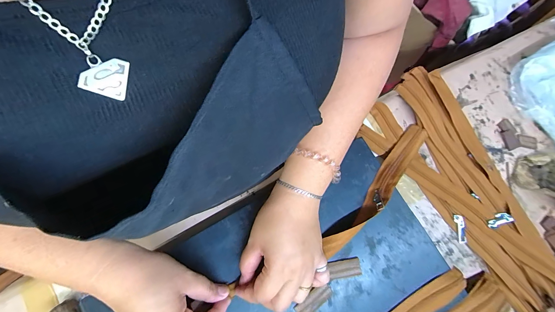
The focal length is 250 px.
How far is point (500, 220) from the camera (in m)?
0.352
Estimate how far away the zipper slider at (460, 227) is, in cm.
35.7
